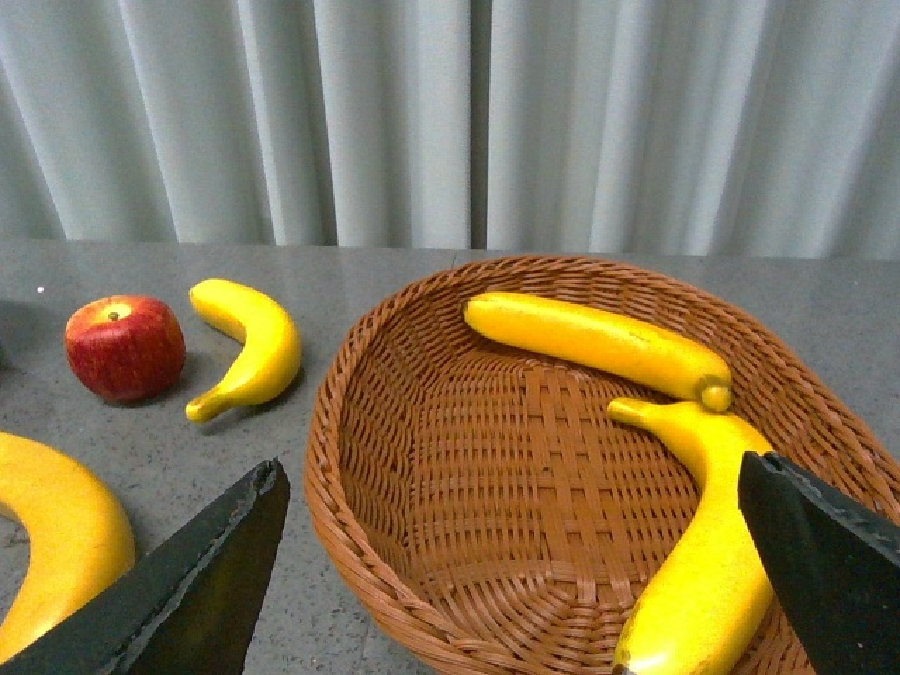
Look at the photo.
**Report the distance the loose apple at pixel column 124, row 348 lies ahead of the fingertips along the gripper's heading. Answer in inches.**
9.1 in

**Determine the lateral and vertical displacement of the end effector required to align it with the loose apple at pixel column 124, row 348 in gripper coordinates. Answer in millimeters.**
left: 218 mm, then down: 111 mm

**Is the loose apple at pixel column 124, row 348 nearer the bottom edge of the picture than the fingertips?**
no

